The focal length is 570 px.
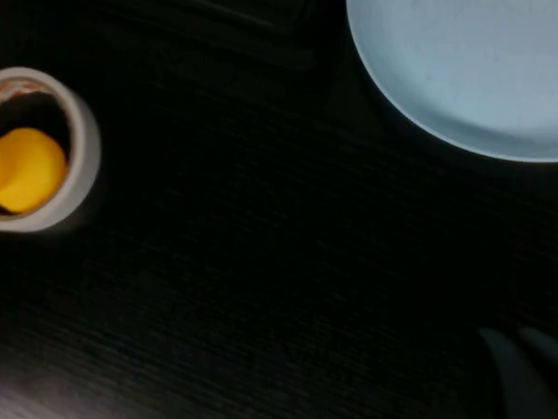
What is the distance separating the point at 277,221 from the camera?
317 mm

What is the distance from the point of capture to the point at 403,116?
1.032 feet

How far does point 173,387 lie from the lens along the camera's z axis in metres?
0.315

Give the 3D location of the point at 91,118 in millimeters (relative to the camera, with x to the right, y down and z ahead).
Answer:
(-111, -53, 340)

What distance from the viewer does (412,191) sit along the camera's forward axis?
12.07 inches

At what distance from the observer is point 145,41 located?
0.346 meters

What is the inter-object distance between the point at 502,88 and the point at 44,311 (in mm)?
285

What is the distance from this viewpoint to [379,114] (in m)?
0.316

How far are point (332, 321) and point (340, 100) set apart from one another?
0.122 m

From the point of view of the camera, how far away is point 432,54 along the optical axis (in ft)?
1.033

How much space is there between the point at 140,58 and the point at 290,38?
92 mm

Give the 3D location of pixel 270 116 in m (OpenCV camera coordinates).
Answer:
(-0.005, -0.053, 0.326)

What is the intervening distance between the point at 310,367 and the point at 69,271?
5.92 inches

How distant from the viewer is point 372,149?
12.35 inches

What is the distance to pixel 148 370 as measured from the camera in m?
0.318

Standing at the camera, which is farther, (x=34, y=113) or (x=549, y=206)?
(x=34, y=113)

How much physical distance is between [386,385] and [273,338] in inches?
2.50

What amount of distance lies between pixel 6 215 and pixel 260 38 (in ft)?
0.585

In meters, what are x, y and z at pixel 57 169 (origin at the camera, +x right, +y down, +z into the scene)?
(-0.126, -0.023, 0.329)
